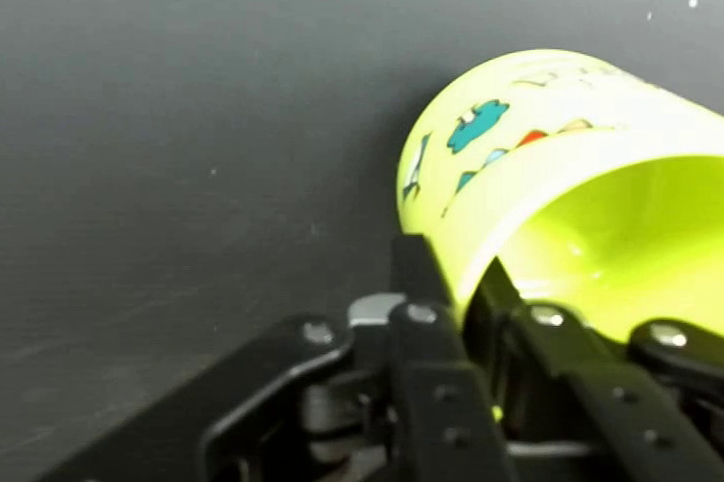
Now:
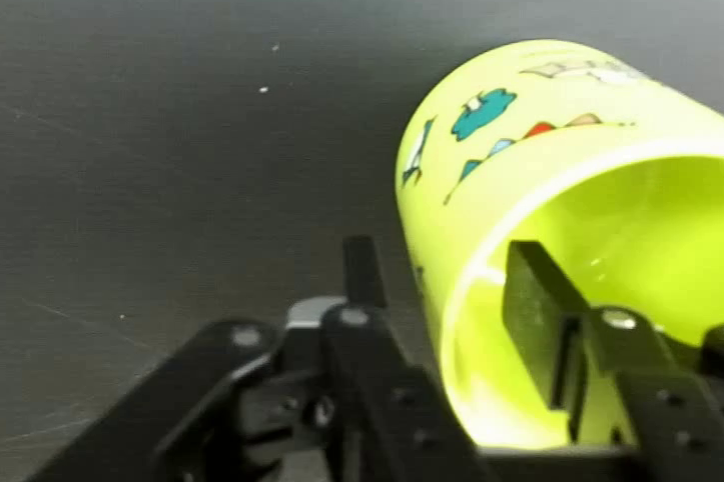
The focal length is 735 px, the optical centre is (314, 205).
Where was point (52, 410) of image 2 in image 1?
[147, 283]
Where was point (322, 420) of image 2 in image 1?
on the gripper
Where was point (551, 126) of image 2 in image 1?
moved
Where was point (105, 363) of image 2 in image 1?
[198, 224]
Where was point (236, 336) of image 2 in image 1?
on the gripper
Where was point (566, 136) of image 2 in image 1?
moved
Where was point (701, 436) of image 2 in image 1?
on the gripper
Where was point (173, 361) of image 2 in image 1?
on the gripper
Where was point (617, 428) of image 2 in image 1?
on the gripper
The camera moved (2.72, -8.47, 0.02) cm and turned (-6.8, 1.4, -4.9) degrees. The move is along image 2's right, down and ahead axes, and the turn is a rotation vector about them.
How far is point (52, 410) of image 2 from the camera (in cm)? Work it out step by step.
Match in image 1: (147, 283)
Lens distortion: small
With the camera's turn undone = (147, 283) rotated by (6.8, -1.4, 4.9) degrees = (126, 180)
Parallax in y = 180 - 410 = -230 px
Pixels from centre = 180 - 205 = -25 px
Depth = (focal length * move down - pixels from centre * move ahead) / parallax = (735 * (-8.47) - (-25) * 0.02) / (-230) = (-6225.45 - (-0.5)) / (-230) = -6224.95 / (-230) = 27.1 cm
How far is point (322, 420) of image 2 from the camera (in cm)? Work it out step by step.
Match in image 1: it moves with the camera, so can't triangulate
Depth by eye ≈ 12.1 cm
